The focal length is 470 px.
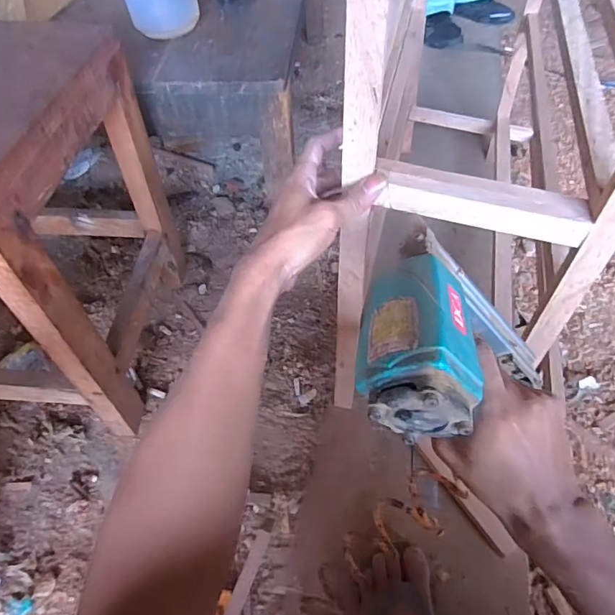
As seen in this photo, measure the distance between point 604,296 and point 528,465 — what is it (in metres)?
0.700

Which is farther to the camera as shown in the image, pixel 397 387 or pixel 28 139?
pixel 28 139

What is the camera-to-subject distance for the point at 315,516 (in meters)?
0.642

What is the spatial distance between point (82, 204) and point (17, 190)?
708mm

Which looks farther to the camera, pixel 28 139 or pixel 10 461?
pixel 10 461

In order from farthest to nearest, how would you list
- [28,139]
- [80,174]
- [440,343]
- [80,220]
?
[80,174] > [80,220] > [28,139] > [440,343]

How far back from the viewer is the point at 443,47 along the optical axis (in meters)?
1.285

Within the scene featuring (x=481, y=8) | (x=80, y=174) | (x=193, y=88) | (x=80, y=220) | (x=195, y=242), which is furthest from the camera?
(x=481, y=8)

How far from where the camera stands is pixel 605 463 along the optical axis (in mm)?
695

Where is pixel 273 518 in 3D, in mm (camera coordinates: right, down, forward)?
(-47, 283, 663)

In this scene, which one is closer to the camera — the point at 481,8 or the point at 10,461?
the point at 10,461

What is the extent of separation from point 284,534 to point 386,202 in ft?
1.576

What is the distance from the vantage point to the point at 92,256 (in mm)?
970

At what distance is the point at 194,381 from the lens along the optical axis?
304 mm

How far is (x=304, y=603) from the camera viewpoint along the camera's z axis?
0.558 meters

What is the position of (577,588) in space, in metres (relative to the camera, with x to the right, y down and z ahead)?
(0.160, 0.165, 0.293)

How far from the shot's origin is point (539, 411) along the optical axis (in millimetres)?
299

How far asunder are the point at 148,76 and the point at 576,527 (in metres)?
0.778

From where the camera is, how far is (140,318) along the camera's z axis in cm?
73.0

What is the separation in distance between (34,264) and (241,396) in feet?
0.983

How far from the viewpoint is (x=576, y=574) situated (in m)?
0.293

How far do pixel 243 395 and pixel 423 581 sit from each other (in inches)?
15.29

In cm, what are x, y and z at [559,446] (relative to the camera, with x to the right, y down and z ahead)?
(16.4, 9.0, 31.6)
